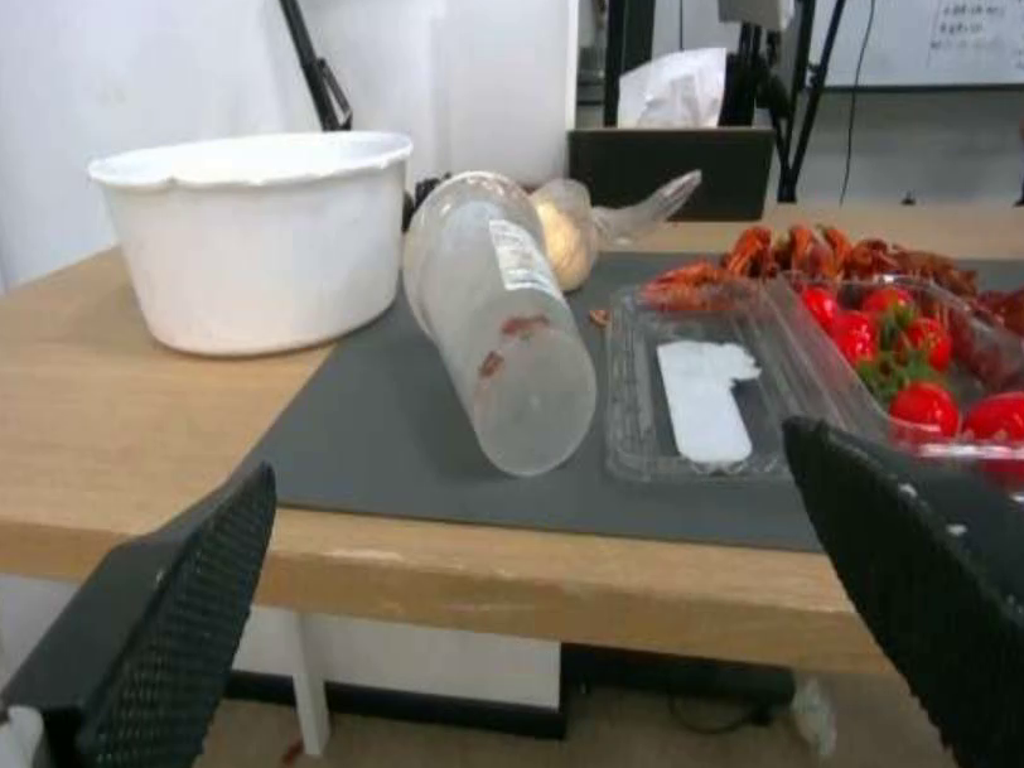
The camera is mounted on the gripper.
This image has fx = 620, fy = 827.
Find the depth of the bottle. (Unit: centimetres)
27.1 cm
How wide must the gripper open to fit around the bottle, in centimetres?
6.7 cm
